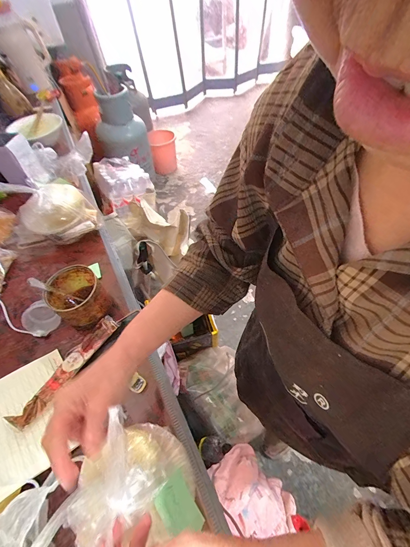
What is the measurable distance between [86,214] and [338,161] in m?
0.614

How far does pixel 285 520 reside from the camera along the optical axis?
2.127ft

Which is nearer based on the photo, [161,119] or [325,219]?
[325,219]

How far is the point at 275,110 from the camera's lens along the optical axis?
0.205 m

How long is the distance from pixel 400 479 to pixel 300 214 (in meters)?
0.196

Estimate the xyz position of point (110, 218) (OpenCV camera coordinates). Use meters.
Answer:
(-0.336, -0.196, 0.903)

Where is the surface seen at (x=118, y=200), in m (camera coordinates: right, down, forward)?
(-0.404, -0.340, 1.187)

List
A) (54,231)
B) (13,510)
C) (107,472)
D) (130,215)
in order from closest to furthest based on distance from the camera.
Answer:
(107,472) → (13,510) → (54,231) → (130,215)

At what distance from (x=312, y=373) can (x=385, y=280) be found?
10.8 centimetres

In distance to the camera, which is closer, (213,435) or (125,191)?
(213,435)

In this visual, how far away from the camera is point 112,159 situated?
52.40 inches

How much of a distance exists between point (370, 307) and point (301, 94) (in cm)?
13.2

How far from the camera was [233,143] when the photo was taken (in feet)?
6.451

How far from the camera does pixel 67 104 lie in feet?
4.520

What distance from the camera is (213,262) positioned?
1.155 ft

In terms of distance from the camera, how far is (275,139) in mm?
160

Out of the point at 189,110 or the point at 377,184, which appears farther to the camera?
the point at 189,110

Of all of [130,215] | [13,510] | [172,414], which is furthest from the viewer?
[130,215]

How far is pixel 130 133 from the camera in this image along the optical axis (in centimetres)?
148.5

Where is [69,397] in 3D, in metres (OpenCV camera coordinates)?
(-0.143, 0.130, 0.268)

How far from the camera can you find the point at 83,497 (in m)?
0.270

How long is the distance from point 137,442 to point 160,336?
0.416 feet

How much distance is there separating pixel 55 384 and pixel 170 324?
0.256 meters
